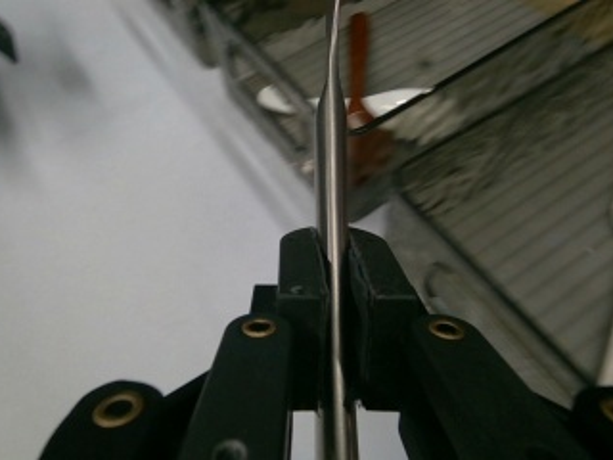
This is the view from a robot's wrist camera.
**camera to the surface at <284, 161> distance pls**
about 26.8 cm

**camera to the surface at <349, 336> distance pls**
about 8.5 cm

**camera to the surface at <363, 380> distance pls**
about 7.8 cm

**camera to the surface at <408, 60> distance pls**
about 30.7 cm

